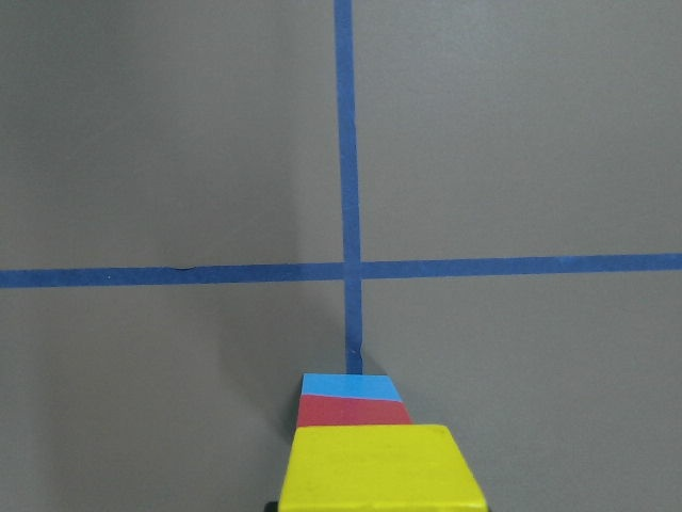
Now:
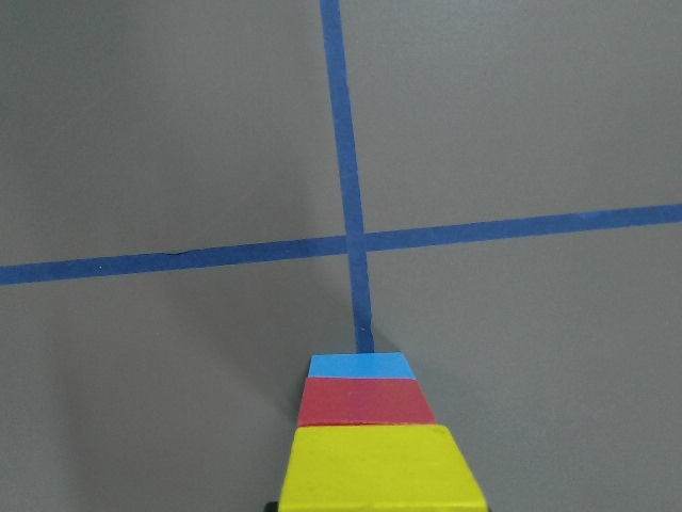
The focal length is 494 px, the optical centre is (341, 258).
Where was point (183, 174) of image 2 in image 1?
[196, 195]
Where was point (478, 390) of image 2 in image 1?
[457, 416]
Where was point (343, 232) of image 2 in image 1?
[341, 259]
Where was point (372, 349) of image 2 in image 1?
[361, 371]
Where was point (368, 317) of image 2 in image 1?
[359, 340]
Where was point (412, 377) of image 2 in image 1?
[398, 399]
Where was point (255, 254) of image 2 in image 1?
[257, 274]
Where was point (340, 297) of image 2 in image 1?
[334, 320]
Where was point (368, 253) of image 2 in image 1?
[363, 280]
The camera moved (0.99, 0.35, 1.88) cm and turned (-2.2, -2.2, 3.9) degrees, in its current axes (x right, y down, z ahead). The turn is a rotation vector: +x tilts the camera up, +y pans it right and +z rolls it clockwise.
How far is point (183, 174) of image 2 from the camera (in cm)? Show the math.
Same point in image 1: (196, 195)
Lens distortion: small
Without the rotation = (196, 195) rotated by (2.2, 2.2, -3.9) degrees = (211, 186)
Disparity in x = 211 - 183 = 28 px
Pixels from centre = 211 - 341 = -130 px
Depth = (focal length * move right - pixels from centre * move ahead) / disparity = (494 * 0.99 - (-130) * 1.88) / 28 = (489.06 - (-244.4)) / 28 = 733.46 / 28 = 26.2 cm
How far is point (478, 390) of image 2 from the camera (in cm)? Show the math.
Same point in image 1: (457, 416)
Lens distortion: small
Without the rotation = (457, 416) rotated by (2.2, 2.2, -3.9) degrees = (486, 388)
Disparity in x = 486 - 478 = 8 px, too small to triangulate
Estimated depth ≈ 27.5 cm
